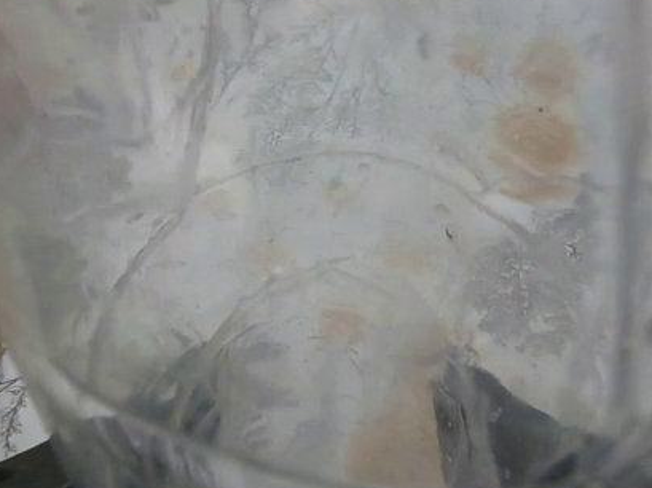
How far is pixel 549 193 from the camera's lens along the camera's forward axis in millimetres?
265

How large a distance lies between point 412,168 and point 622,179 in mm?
92

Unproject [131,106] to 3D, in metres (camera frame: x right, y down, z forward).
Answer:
(-0.083, -0.059, 0.273)

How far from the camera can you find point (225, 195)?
10.29 inches

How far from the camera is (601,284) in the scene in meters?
0.251

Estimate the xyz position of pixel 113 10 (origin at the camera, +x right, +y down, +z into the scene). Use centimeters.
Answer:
(-9.5, -10.4, 28.8)

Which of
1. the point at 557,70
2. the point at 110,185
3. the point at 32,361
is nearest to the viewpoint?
the point at 32,361

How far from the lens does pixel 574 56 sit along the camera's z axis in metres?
0.293

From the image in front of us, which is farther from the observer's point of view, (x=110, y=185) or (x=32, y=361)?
(x=110, y=185)

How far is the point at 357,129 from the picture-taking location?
27.5cm

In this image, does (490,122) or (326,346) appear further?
(490,122)

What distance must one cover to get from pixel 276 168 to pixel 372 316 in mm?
75

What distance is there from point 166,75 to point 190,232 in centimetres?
7.5

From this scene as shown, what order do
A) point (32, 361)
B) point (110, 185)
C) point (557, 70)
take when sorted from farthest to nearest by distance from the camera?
point (557, 70)
point (110, 185)
point (32, 361)

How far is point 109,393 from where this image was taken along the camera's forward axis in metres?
0.231

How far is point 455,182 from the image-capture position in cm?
26.5

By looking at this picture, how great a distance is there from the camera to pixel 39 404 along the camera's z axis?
23.2cm

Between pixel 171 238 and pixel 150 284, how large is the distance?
0.020m

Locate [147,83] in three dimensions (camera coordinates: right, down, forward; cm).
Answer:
(-7.8, -6.9, 27.7)

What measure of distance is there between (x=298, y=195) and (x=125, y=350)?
0.093 meters

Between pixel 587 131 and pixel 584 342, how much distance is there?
0.096m

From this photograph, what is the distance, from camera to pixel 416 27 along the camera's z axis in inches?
11.66

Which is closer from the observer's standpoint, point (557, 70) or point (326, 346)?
point (326, 346)
